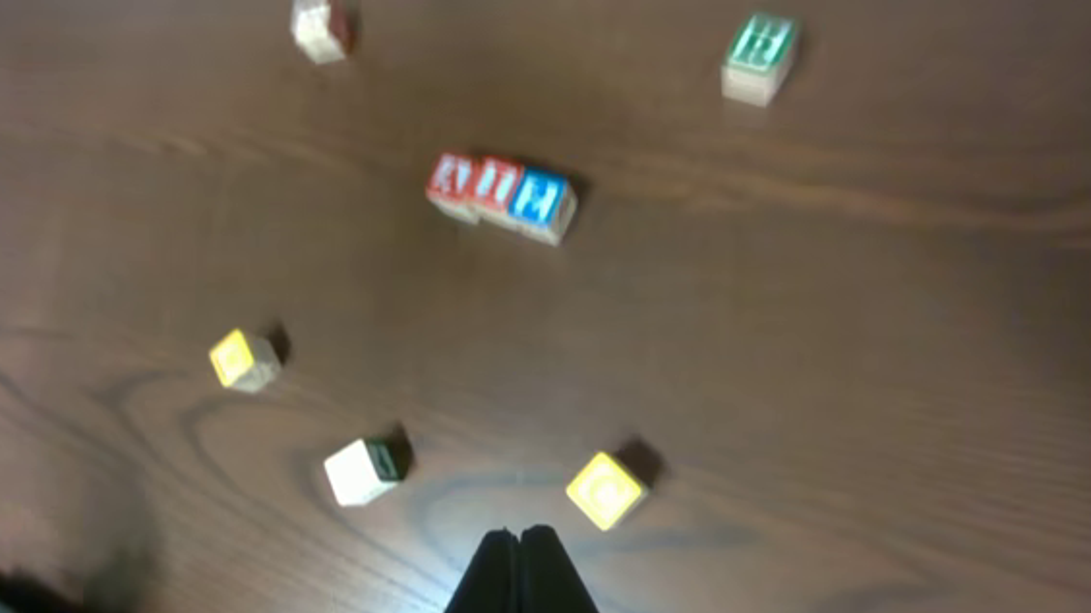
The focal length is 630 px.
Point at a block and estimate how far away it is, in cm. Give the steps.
Location: (763, 47)
Endpoints: (729, 48), (788, 68)
Span in the image = sqrt((788 - 729)^2 + (68 - 48)^2) = 62 px
Real span: about 3.5 cm
Depth = focal length * real span / span in the image = 630 * 3.5 / 62 = 35.6 cm
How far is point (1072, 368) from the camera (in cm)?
29.9
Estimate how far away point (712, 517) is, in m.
0.34
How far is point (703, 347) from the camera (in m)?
0.36
